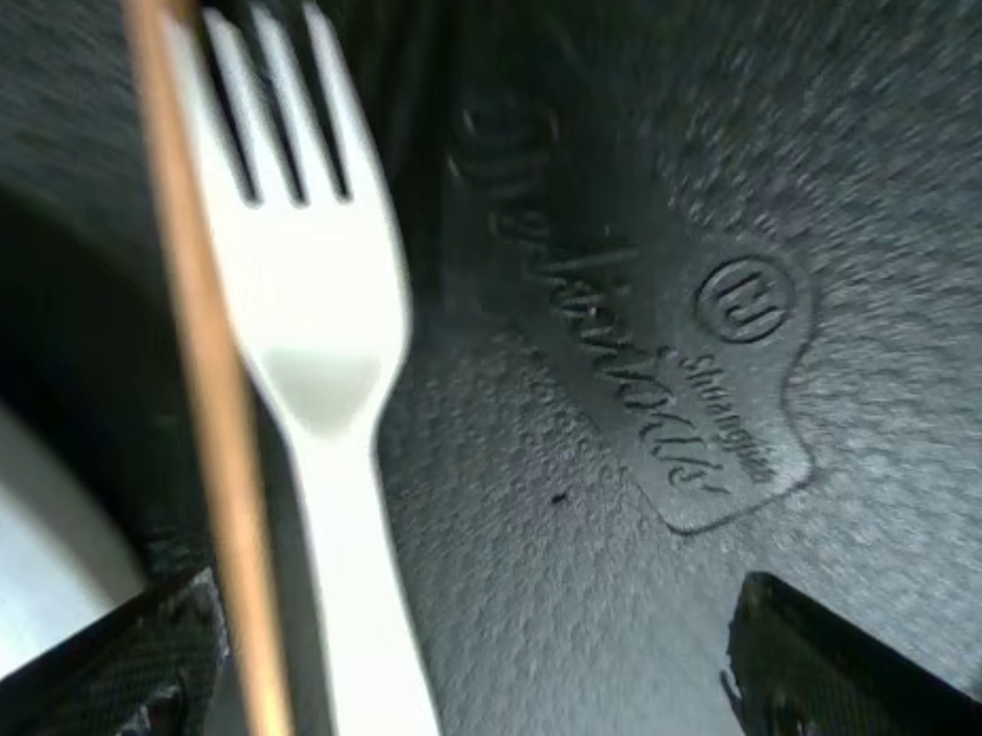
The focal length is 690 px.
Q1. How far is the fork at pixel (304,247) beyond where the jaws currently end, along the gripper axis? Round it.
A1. 2 cm forward.

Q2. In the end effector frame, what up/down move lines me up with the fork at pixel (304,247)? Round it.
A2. Moving 4 cm up aligns it.

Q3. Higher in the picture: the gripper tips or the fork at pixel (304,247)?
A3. In the picture, the fork at pixel (304,247) appears higher than the gripper tips.

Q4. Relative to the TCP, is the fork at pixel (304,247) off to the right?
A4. Nope

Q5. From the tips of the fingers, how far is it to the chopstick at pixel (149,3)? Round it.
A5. Around 9 cm to the chopstick at pixel (149,3).

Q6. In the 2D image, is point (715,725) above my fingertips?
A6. Nope.

